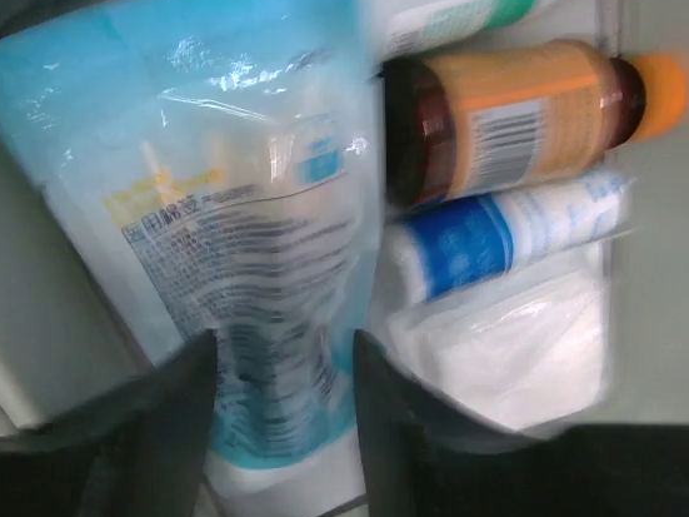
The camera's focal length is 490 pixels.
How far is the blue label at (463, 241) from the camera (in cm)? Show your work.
Actual span ≈ 3.1 cm
Endpoints: (421, 257), (507, 225)
Span in pixels = √((507 − 421)² + (257 − 225)²) = 92 px
Distance = focal length × actual span / span in pixels = 490 × 3.1 / 92 = 16.5 cm
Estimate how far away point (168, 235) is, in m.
0.116
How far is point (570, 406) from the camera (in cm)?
22.9
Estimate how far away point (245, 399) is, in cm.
14.4
